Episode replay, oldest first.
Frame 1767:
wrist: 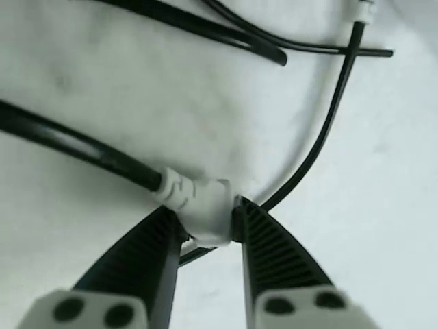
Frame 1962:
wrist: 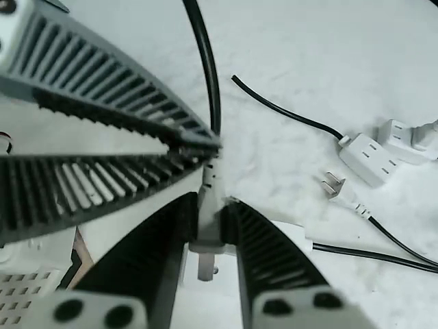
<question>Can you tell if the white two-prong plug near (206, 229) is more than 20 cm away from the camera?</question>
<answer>no</answer>
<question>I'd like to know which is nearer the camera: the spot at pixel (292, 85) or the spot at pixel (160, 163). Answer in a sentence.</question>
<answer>In the comparison between the spot at pixel (292, 85) and the spot at pixel (160, 163), the closer to the camera is the spot at pixel (160, 163).</answer>
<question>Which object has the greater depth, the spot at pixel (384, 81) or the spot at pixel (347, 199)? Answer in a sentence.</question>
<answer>Of the spot at pixel (384, 81) and the spot at pixel (347, 199), the one sitting further away is the spot at pixel (384, 81).</answer>
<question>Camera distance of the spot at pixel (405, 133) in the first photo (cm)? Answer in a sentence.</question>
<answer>The spot at pixel (405, 133) in the first photo is at a depth of 15.4 cm.</answer>
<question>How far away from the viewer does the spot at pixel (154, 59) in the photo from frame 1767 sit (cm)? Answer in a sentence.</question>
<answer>From the look of it, the spot at pixel (154, 59) in the photo from frame 1767 is 10.4 cm from the camera.</answer>
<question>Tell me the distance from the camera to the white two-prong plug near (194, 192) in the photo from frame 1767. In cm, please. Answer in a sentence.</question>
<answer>Measured from the camera, the white two-prong plug near (194, 192) in the photo from frame 1767 is 11.1 cm away.</answer>
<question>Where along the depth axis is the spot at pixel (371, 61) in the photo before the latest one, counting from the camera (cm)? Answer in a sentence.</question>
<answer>From the lens, the spot at pixel (371, 61) in the photo before the latest one is about 13.5 cm away.</answer>
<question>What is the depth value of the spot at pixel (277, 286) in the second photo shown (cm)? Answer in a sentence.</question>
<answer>The depth of the spot at pixel (277, 286) in the second photo shown is 8.4 cm.</answer>
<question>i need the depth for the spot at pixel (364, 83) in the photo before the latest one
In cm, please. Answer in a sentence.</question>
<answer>The z-distance from the camera to the spot at pixel (364, 83) in the photo before the latest one is 13.7 cm.</answer>
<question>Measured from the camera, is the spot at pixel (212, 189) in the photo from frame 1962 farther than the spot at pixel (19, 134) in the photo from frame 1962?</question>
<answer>no</answer>
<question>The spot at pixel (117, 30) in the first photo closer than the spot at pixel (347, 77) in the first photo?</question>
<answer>yes</answer>
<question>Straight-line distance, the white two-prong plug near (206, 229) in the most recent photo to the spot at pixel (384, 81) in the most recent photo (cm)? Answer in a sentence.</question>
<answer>Measured in 3D, the distance from the white two-prong plug near (206, 229) in the most recent photo to the spot at pixel (384, 81) in the most recent photo is 32.3 cm.</answer>
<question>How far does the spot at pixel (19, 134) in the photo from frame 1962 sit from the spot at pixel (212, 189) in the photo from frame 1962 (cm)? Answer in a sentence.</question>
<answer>A straight line from the spot at pixel (212, 189) in the photo from frame 1962 to the spot at pixel (19, 134) in the photo from frame 1962 would be 25.7 cm long.</answer>
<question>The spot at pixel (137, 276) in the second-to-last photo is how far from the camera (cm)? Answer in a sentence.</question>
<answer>The spot at pixel (137, 276) in the second-to-last photo has a depth from the camera of 8.5 cm.</answer>
